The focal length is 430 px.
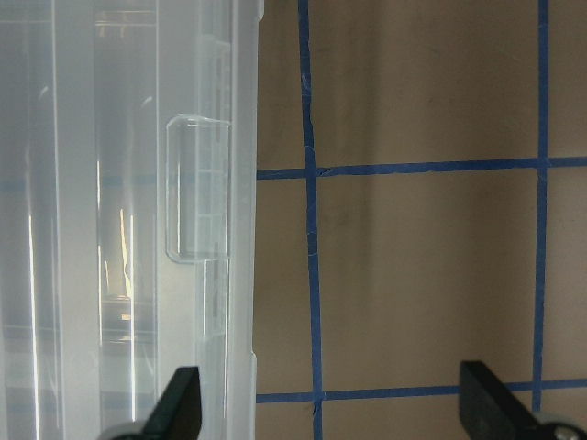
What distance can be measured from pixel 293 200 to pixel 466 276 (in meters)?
0.20

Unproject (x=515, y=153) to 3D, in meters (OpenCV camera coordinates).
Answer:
(0.224, -0.068, 0.433)

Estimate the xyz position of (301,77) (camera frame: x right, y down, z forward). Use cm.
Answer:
(0.6, -14.1, 42.2)

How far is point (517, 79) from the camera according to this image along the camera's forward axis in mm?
425

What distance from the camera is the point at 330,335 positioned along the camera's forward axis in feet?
1.48

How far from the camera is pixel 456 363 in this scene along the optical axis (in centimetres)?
45.7

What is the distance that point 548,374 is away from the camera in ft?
1.51

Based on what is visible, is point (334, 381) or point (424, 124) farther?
point (334, 381)

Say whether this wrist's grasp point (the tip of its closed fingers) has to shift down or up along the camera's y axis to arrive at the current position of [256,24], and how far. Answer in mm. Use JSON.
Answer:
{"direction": "up", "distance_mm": 171}

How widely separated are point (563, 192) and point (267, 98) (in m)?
0.32

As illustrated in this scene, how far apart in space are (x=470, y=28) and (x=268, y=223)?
0.28m

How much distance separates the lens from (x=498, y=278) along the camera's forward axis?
44.7 cm

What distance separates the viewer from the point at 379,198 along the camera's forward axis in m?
0.44

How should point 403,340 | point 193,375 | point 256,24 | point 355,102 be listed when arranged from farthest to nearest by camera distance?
point 403,340, point 355,102, point 256,24, point 193,375

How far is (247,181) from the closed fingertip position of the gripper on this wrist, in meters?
0.14

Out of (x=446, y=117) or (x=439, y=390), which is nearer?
(x=446, y=117)

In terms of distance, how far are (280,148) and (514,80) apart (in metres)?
0.24

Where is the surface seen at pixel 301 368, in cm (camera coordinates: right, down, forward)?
(0.6, 15.8, 45.5)

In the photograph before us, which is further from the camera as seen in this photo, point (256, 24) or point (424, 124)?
point (424, 124)

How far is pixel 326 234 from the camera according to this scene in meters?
0.44

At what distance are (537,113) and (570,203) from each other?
100mm

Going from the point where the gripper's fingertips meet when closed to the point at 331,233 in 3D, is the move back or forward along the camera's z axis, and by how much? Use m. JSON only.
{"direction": "forward", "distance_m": 0.279}

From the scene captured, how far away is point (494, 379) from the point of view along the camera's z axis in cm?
13.0

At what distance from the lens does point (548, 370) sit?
1.507 ft

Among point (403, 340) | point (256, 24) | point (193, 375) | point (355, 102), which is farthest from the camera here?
point (403, 340)

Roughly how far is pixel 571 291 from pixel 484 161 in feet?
0.55

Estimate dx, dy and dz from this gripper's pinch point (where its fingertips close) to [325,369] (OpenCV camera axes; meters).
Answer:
(0.020, 0.102, 0.295)
